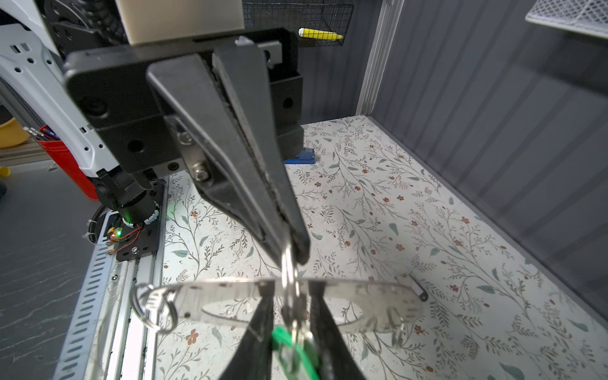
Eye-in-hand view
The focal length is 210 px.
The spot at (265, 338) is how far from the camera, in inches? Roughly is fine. approximately 3 in
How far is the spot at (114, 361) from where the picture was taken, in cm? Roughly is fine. approximately 31 cm
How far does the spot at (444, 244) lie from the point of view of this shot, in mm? approximately 459 mm
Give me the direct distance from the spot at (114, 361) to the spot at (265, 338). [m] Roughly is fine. approximately 0.40 m
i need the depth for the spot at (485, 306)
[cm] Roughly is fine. approximately 38 cm
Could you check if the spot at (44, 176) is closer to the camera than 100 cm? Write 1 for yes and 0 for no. 1
